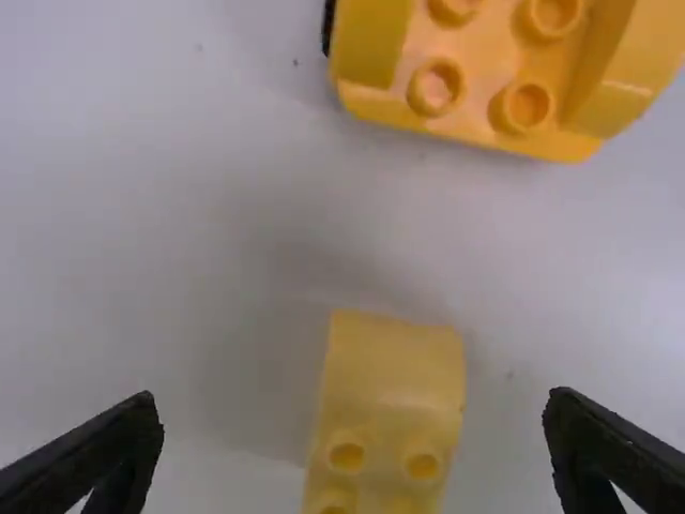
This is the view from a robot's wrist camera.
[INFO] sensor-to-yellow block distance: 8 cm
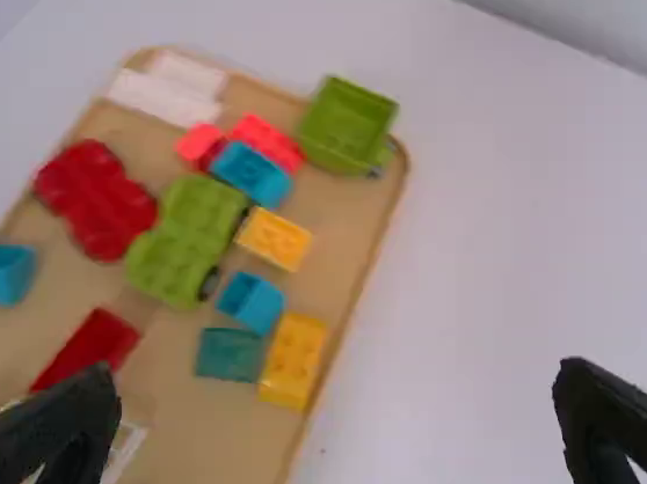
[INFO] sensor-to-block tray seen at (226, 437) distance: 30 cm
